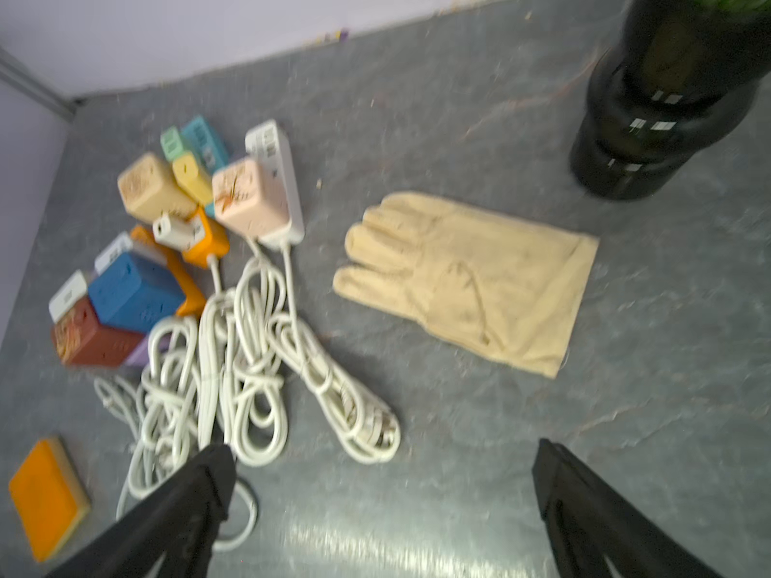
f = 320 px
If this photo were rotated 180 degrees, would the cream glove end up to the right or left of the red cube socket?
left

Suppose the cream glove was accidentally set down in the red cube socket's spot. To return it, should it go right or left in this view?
right

